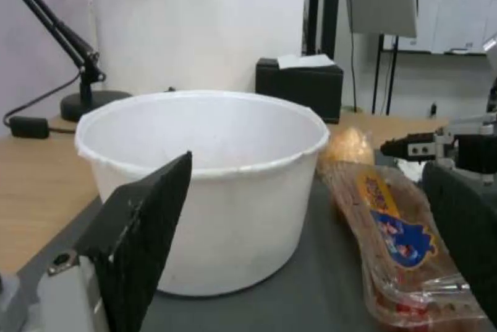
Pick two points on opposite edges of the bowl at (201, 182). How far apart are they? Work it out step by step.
Real size: about 21.6 cm
Edges: (201, 90), (201, 296)
Size in the image = 296 - 90 = 206 px
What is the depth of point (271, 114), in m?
0.378
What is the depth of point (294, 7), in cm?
75.6
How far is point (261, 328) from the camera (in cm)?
24.4
